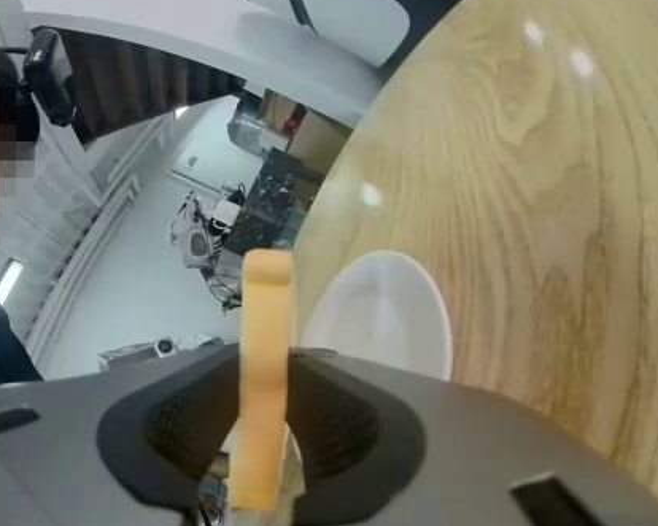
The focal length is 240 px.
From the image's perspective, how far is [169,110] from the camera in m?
1.856

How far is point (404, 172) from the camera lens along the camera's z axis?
0.191 meters

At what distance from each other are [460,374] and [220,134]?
4377mm

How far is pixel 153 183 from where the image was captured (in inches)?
106.41

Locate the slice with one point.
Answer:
[267,299]

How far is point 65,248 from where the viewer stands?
5.877 ft

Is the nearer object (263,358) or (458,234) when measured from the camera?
(263,358)

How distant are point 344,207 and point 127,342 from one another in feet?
10.584

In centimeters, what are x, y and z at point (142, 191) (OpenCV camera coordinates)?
(-260.0, -96.8, 260.2)

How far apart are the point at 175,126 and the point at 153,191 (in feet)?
4.246

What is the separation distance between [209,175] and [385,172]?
367.6 centimetres

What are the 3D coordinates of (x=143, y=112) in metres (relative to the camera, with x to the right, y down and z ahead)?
(-1.797, -1.511, 1.627)

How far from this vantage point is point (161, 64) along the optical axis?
4.363 ft

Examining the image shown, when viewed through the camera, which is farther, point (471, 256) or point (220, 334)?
point (220, 334)

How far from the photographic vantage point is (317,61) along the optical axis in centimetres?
85.2

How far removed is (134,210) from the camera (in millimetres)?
2506

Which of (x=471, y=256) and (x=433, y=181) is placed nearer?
(x=471, y=256)

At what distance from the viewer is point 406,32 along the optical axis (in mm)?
670
